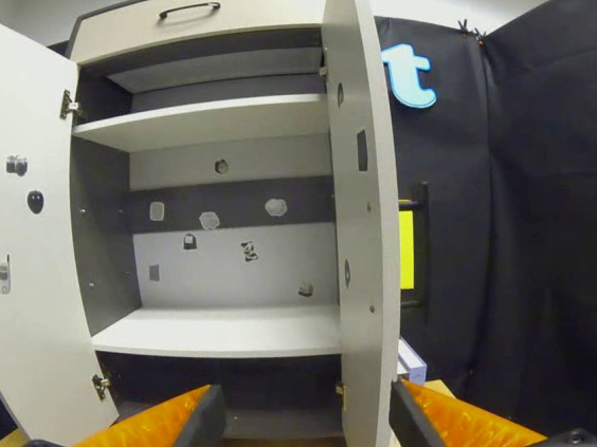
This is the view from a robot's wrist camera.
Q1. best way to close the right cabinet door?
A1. Push its free edge gently inward.

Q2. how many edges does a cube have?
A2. A cube has 12 edges.

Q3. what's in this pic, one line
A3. An open cabinet with mostly empty shelves in front of a black curtain, seen from above a pair of orange gripper fingers.

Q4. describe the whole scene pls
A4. A tall white and dark cabinet stands with both doors open, showing mostly bare shelves with small sticker-like shapes on the back panel and doors. Black fabric hangs to the right, with a blue letter-like sign near the top and a yellow panel partly hidden by the door. Orange gripper fingers show at the bottom edge.

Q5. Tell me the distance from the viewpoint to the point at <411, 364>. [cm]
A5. about 50.9 centimetres

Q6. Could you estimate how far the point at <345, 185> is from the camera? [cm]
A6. about 37.4 centimetres

